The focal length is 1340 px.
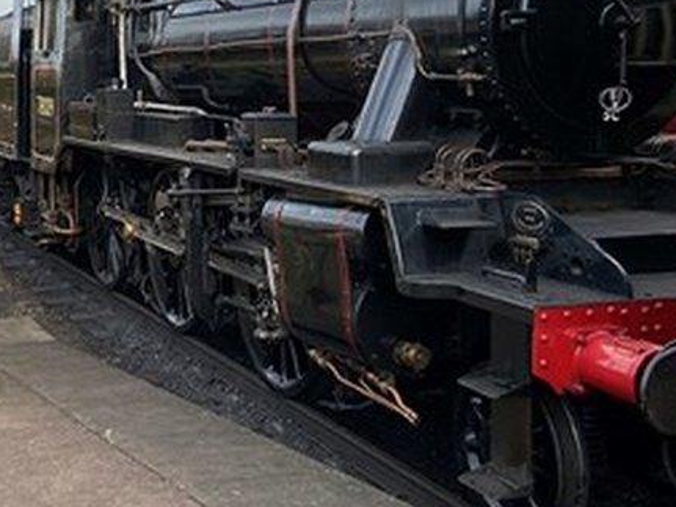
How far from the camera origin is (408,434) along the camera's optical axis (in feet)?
27.6

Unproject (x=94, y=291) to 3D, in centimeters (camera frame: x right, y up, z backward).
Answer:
(-244, -38, -1338)

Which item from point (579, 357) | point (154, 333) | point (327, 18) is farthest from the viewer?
point (154, 333)

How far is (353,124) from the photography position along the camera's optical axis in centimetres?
796

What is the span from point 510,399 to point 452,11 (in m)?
2.10

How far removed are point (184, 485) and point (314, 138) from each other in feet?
11.8

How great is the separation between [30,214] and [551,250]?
35.9ft

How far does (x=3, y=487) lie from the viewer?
6.47 metres

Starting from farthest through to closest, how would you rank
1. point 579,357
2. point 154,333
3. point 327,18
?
point 154,333 > point 327,18 > point 579,357

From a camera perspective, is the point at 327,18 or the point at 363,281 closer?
the point at 363,281

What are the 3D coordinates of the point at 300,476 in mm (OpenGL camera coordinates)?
(-185, -1095, -6607)

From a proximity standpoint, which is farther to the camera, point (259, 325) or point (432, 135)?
point (259, 325)

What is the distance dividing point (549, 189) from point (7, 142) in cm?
1065

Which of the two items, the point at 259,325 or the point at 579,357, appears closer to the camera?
the point at 579,357

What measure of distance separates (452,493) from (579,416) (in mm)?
1650

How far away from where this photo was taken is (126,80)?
1283 centimetres

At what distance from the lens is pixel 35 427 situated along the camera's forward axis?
7613mm

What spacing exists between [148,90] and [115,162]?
2.45 ft

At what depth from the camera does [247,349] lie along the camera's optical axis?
10231mm

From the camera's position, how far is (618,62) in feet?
22.4

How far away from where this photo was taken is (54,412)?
7992mm

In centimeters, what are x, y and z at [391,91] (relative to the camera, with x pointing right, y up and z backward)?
(28, 87, -731)

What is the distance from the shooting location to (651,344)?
17.1ft
